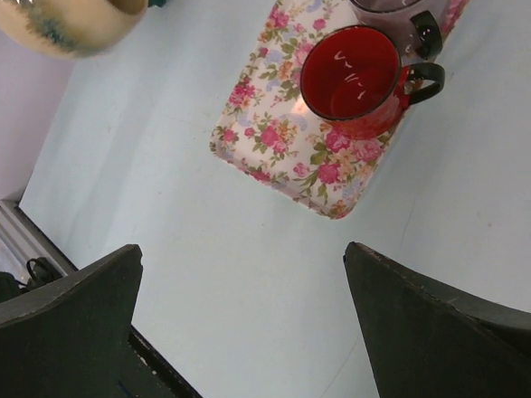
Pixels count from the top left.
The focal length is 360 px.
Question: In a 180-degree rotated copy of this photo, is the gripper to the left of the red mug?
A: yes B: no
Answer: B

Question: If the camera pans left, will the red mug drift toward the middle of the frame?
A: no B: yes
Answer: A

